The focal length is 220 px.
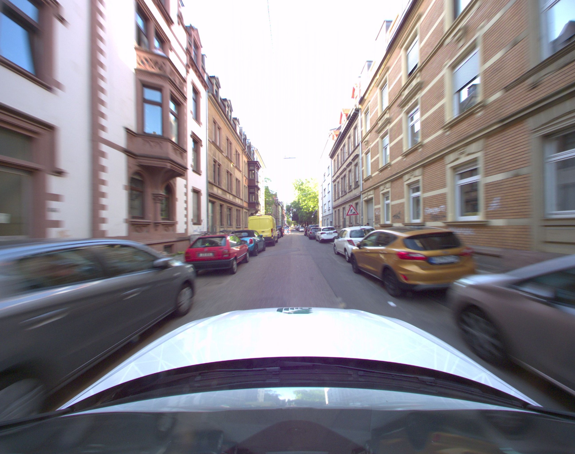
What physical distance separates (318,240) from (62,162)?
65.0ft

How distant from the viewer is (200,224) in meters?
14.5

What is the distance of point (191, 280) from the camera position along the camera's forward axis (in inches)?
165

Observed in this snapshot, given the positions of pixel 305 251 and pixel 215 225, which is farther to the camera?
pixel 215 225

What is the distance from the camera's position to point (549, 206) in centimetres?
511

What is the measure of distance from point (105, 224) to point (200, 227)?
763 cm

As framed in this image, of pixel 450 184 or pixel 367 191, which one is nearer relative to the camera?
pixel 450 184

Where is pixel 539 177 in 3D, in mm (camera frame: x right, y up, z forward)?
(5937, 1149, 5148)

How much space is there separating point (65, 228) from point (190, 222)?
7464 millimetres

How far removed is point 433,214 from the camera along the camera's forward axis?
29.3 feet

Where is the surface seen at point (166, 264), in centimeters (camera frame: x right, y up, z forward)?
(-193, -60, 332)

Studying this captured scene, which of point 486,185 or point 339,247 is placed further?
point 339,247

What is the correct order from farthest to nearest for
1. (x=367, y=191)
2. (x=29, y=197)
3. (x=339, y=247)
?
(x=367, y=191) > (x=339, y=247) > (x=29, y=197)

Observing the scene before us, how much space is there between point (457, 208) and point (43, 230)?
12.6 meters

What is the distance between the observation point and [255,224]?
16.8 metres

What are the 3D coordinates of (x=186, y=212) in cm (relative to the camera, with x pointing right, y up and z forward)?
(-618, 74, 1272)

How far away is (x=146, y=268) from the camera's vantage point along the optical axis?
124 inches

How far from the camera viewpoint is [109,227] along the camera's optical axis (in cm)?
710

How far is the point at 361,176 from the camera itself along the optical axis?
17904 millimetres

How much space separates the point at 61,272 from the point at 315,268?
6558 millimetres

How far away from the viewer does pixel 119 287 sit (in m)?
2.40

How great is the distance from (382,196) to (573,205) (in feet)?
30.5

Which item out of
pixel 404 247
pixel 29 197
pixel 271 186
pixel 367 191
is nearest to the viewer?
pixel 404 247
